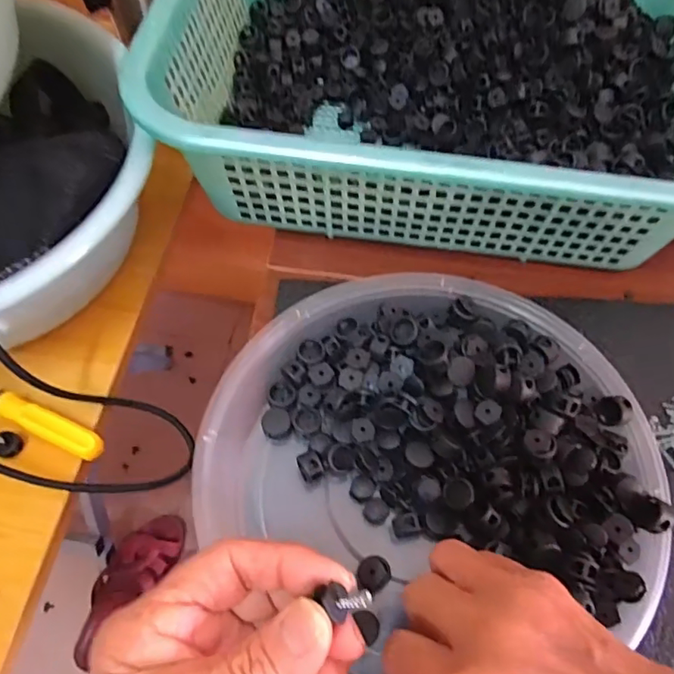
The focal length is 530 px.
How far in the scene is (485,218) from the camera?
1.145 feet

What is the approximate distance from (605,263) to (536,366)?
0.136 m

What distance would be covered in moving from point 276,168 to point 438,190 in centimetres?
9.9

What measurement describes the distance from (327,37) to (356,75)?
43 mm

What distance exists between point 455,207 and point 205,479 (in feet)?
0.729

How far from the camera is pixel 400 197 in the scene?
13.49 inches

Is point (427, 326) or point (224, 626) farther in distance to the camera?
point (427, 326)

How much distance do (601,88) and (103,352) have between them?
41.1cm

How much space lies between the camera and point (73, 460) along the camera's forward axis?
0.351 m

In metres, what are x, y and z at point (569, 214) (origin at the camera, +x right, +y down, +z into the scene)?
(0.143, -0.072, 0.331)

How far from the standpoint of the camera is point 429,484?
27.0 cm

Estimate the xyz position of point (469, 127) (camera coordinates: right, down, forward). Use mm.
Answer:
(103, -156, 427)

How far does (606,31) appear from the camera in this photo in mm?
403

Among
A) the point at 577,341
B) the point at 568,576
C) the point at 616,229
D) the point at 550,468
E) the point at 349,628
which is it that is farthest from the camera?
the point at 616,229

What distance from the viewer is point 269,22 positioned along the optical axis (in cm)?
47.6

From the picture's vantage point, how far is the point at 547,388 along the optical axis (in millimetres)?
283

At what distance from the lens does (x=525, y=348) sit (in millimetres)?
301

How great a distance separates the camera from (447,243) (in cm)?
37.9

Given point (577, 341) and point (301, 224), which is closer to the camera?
point (577, 341)

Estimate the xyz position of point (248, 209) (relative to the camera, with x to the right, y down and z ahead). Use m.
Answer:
(-0.059, -0.084, 0.383)

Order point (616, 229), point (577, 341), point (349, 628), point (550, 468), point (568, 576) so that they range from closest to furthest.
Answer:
point (349, 628), point (568, 576), point (550, 468), point (577, 341), point (616, 229)

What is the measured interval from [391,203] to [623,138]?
175mm

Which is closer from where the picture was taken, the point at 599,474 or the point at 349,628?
the point at 349,628
